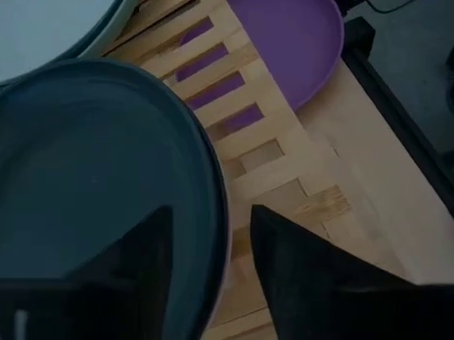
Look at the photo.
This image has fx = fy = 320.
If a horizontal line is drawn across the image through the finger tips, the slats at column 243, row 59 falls above it.
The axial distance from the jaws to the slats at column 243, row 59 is 12.2 centimetres.
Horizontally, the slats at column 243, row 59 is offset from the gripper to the right.
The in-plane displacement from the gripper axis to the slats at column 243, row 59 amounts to 2.5 centimetres to the right and 5.1 centimetres up.
